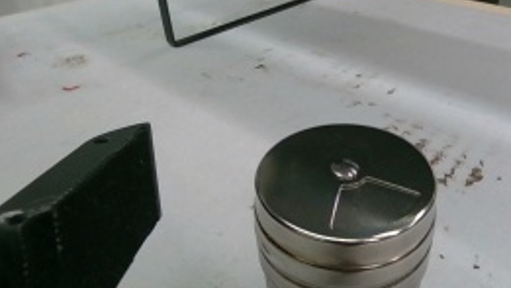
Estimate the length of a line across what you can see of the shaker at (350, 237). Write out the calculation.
True size ~ 3.7 cm
Opposite edges: (257, 237), (431, 237)
Apparent size = 431 - 257 = 174 px
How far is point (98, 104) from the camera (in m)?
0.28
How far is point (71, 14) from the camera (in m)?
0.45
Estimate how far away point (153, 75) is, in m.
0.32
